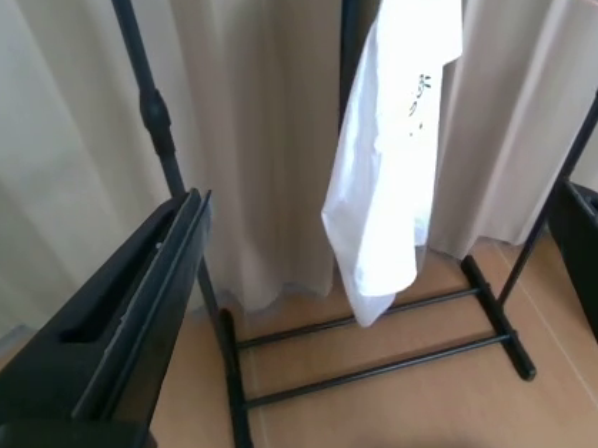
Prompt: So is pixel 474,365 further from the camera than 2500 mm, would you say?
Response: no

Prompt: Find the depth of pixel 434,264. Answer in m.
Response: approx. 1.458 m

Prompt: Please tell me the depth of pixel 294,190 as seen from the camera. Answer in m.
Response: approx. 1.091 m

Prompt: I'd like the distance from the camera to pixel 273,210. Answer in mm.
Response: approx. 1124 mm

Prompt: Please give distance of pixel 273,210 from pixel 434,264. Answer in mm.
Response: approx. 615 mm

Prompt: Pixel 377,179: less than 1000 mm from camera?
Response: yes

